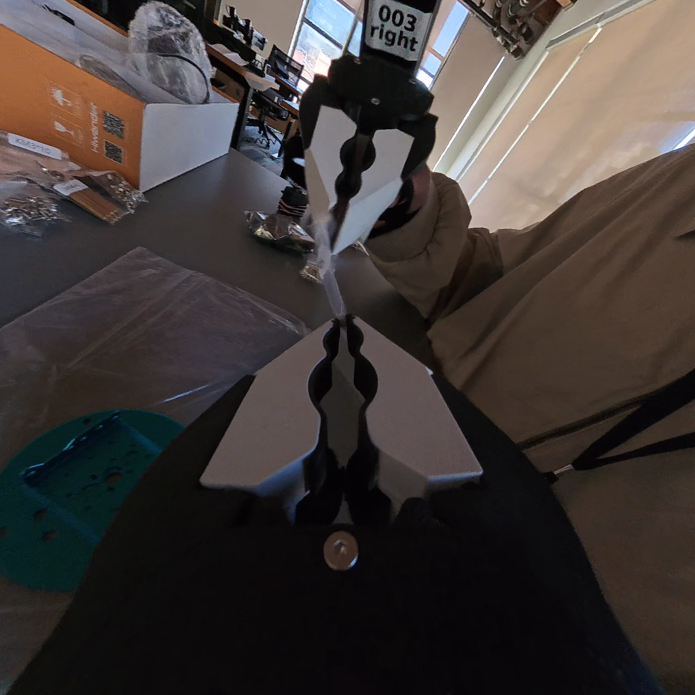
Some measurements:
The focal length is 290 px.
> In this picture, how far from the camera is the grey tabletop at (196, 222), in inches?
13.3 in, roughly.
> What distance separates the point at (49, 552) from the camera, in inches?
4.5 in, roughly.
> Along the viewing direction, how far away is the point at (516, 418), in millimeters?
Its depth is about 275 mm.
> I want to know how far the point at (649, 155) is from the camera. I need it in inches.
The depth is 74.1 in.
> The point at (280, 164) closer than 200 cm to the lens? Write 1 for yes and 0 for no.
0
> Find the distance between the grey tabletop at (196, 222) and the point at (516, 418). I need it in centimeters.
~40.2 cm
